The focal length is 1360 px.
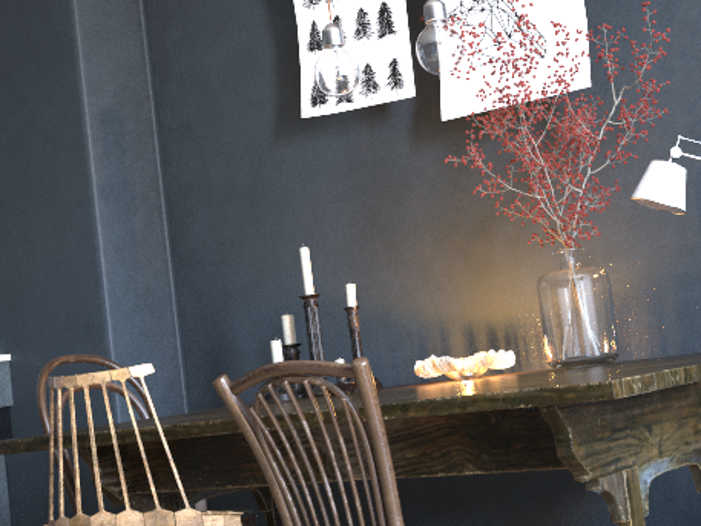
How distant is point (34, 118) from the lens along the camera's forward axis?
4443 millimetres

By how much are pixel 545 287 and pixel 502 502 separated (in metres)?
0.76

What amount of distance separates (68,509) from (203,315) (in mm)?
753

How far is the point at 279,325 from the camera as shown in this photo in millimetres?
4213

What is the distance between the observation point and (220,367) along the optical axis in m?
4.37

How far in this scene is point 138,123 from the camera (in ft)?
14.7

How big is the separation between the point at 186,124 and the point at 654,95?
1.64m

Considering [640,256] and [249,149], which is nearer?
[640,256]

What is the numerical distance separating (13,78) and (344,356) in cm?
148

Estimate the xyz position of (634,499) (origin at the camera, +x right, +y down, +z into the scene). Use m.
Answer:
(0.53, 0.44, 2.55)

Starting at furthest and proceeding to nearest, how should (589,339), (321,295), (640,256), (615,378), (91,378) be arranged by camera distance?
(321,295) → (640,256) → (589,339) → (91,378) → (615,378)

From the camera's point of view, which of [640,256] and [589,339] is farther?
[640,256]

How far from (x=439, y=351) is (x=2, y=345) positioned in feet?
5.18

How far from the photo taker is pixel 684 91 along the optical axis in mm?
3397

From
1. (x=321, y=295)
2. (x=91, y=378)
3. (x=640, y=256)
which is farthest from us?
(x=321, y=295)

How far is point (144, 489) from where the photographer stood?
124 inches

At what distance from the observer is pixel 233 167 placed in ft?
14.2

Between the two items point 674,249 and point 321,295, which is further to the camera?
point 321,295

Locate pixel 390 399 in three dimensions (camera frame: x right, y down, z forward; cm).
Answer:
(8, 26, 260)

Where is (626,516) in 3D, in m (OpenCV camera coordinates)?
(0.51, 0.47, 2.51)

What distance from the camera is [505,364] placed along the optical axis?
3416 millimetres

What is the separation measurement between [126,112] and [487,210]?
1.35 metres

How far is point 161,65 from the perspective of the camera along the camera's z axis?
4508mm
